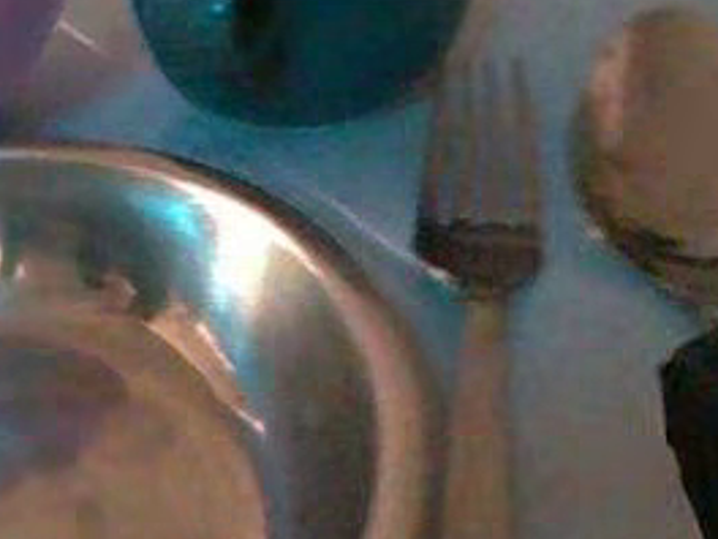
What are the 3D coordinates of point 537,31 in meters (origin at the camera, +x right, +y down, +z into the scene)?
(0.041, -0.055, 0.263)

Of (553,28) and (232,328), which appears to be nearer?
(232,328)

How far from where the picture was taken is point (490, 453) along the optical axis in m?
0.151

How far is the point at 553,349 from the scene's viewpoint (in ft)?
0.553

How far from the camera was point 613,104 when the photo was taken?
20.1cm

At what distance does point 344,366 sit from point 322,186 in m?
0.073

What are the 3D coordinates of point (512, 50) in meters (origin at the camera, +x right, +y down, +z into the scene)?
(0.034, -0.049, 0.254)

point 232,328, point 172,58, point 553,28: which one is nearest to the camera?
point 232,328

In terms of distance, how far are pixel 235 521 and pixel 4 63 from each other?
113mm

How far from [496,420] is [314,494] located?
0.103ft

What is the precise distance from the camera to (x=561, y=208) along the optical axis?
7.81 inches

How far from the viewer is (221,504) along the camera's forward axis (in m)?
0.143

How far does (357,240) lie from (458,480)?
0.057 m

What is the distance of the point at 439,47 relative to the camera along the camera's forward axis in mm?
226

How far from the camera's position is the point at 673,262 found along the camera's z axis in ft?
0.581

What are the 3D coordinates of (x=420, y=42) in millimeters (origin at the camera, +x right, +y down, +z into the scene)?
(11, -45, 219)

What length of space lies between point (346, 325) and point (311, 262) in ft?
0.041

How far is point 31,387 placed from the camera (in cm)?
16.0

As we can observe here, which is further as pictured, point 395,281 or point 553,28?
point 553,28

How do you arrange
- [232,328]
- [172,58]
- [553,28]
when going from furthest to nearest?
[553,28] → [172,58] → [232,328]

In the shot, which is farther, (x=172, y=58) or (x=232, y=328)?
(x=172, y=58)

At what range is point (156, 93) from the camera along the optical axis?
0.779 feet

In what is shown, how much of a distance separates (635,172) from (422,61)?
54mm
